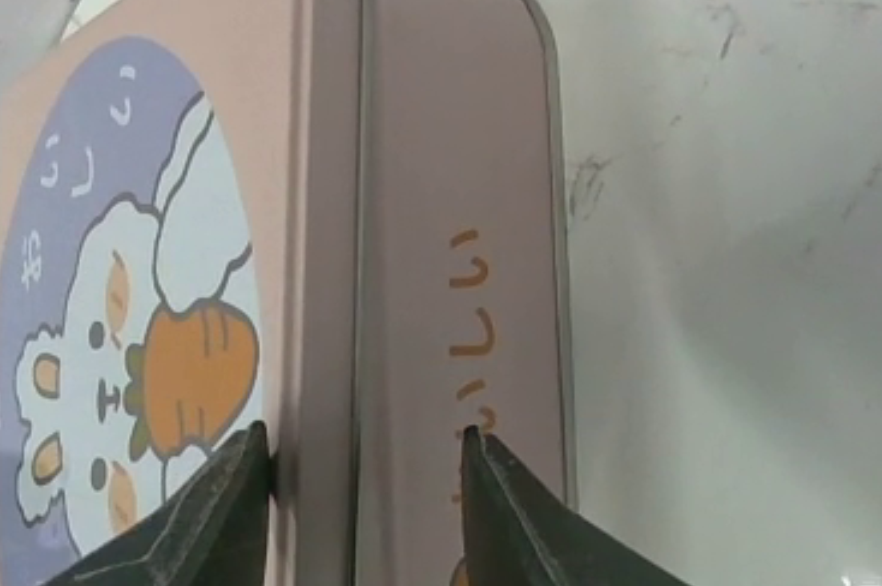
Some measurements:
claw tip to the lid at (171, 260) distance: 0.06 metres
